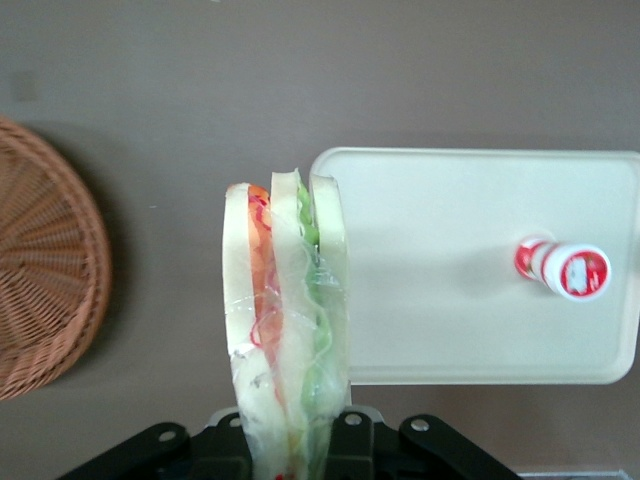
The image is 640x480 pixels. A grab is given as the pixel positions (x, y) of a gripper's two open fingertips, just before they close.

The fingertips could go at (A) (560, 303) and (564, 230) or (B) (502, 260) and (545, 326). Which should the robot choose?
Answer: A

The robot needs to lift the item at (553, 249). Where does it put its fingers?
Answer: [[549, 302], [576, 231]]

